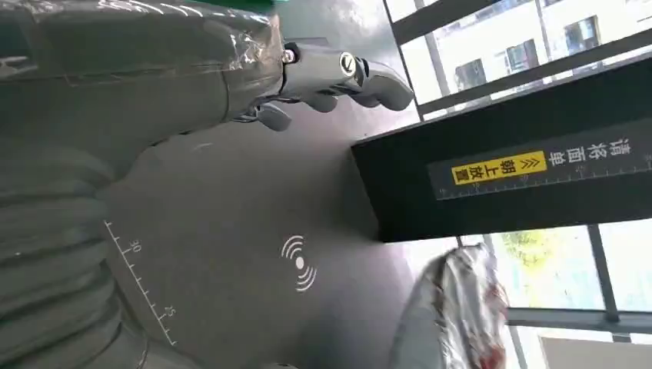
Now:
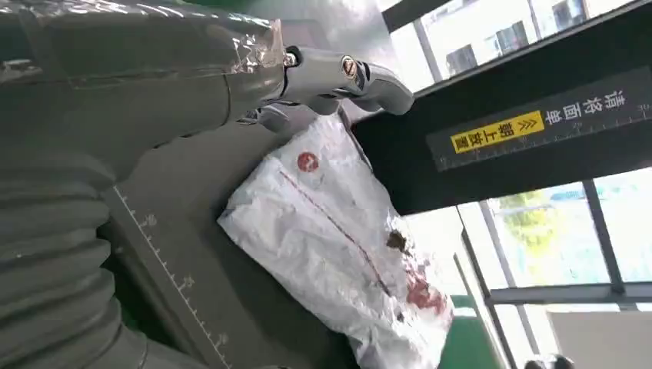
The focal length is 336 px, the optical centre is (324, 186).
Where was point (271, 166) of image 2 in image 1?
moved
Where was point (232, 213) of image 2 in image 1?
moved
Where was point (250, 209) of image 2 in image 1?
moved
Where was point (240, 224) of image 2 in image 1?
moved
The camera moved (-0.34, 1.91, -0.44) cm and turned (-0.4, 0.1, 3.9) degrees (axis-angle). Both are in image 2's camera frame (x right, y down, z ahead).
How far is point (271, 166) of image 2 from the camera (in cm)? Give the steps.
Same point in image 1: it moved, so can't triangulate
Depth ≈ 23.2 cm
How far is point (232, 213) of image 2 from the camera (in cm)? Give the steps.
Same point in image 1: it moved, so can't triangulate
Depth ≈ 20.8 cm
